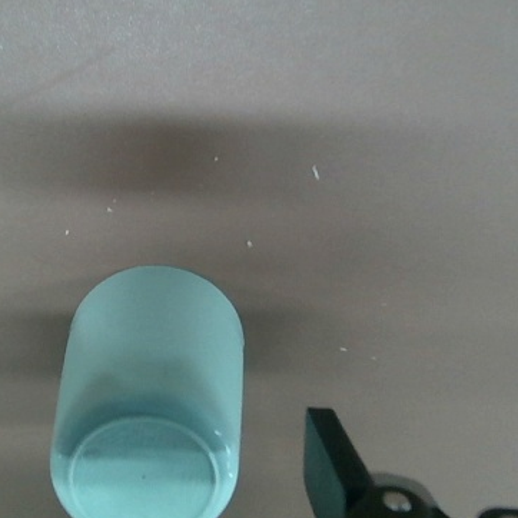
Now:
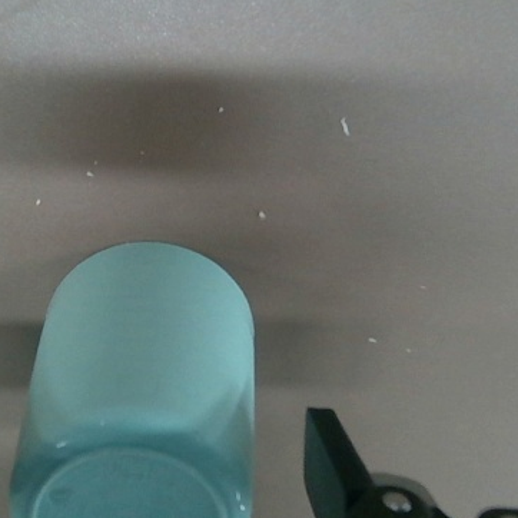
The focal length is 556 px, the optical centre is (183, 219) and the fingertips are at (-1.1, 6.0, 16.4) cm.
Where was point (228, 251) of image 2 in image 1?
[222, 273]
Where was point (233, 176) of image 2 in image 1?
[227, 212]
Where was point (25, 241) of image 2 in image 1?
[55, 264]
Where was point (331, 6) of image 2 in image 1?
[303, 78]
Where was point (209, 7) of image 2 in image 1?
[206, 79]
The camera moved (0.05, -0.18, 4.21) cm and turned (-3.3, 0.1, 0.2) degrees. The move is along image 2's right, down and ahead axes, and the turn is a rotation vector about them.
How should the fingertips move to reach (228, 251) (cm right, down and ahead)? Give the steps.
Match in image 1: (222, 273)
Lens distortion: small
Without the rotation = (222, 273) rotated by (3.3, -0.1, -0.2) degrees = (221, 241)
Parallax in y = 241 - 251 = -10 px
Pixels from centre = 241 - 219 = 22 px
Depth = (focal length * move down - pixels from centre * move ahead) / parallax = (556 * (-0.18) - 22 * 4.21) / (-10) = (-100.08 - 92.62) / (-10) = -192.7 / (-10) = 19.3 cm
Right of the camera = (x - centre x) * depth / focal length = (228 - 183) * 19.3 / 556 = 1.6 cm
Down from the camera = (y - centre y) * depth / focal length = (251 - 219) * 19.3 / 556 = 1.1 cm
From the fingertips = (right, down, depth) - fingertips = (1.6, 1.1, 19.3) - (-1.1, 6.0, 16.4) = (2.7, -4.9, 2.9) cm
Between the fingers? no
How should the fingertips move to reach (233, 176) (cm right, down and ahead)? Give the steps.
Match in image 1: (227, 212)
Lens distortion: small
Without the rotation = (227, 212) rotated by (3.3, -0.1, -0.2) degrees = (226, 180)
Parallax in x = 226 - 233 = -7 px, too small to triangulate
Depth by eye ~ 18.4 cm
Right of the camera = (x - centre x) * depth / focal length = (233 - 183) * 18.4 / 556 = 1.7 cm
Down from the camera = (y - centre y) * depth / focal length = (176 - 219) * 18.4 / 556 = -1.4 cm
From the fingertips = (right, down, depth) - fingertips = (1.7, -1.4, 18.4) - (-1.1, 6.0, 16.4) = (2.8, -7.4, 2.0) cm
Between the fingers? no
